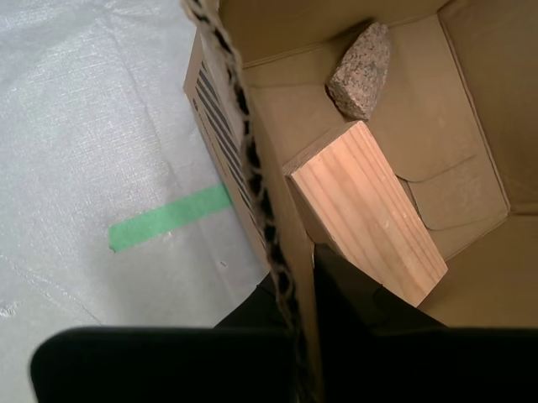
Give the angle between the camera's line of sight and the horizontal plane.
77°
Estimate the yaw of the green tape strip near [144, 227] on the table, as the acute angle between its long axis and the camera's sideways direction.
23°
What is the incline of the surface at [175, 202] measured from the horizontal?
0°
